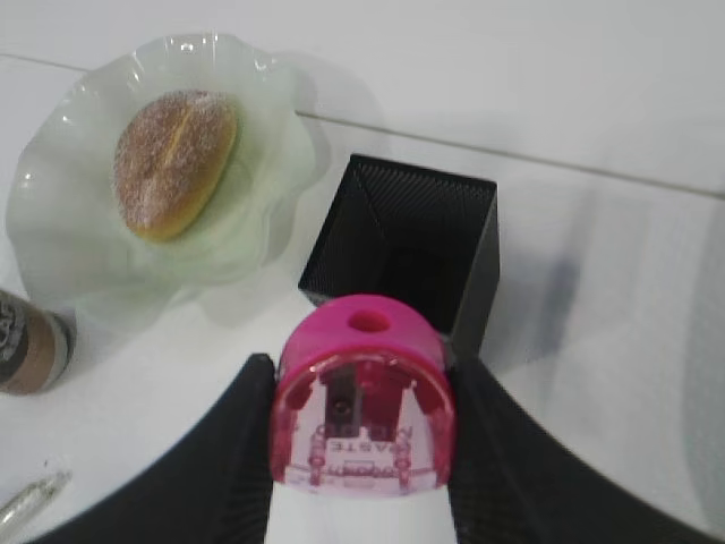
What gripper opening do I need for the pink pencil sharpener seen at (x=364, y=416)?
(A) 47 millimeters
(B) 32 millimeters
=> B
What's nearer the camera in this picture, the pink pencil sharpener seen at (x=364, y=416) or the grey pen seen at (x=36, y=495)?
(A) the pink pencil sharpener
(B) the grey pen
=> A
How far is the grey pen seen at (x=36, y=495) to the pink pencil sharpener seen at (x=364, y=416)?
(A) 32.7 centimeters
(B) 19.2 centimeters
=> A
